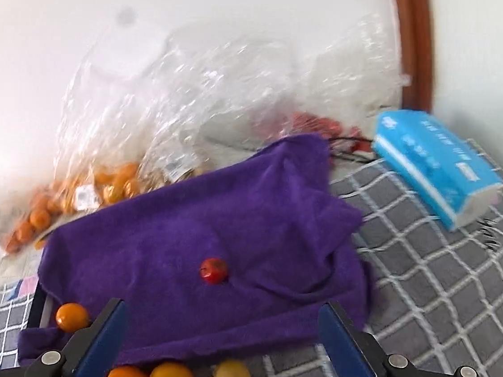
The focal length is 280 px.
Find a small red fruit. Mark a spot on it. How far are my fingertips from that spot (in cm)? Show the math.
Where the fingertips would meet: at (226, 306), depth ≈ 12.9 cm
Small red fruit: at (214, 270), depth ≈ 24.4 cm
Ahead = object depth − fingertip depth = 24.4 − 12.9 = 11.5 cm
Right of the fingertips ≈ -0.9 cm
Down from the fingertips ≈ 0.0 cm
Straight-line distance = √(ahead² + right² + down²) = √(11.5² + (-0.9)² + 0.0²) = 11.5 cm
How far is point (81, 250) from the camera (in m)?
0.332
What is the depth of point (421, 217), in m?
0.227
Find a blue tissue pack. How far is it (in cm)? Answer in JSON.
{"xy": [437, 167], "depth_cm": 20.7}
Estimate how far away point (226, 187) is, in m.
0.330
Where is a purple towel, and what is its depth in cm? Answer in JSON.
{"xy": [200, 238], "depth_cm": 29.8}
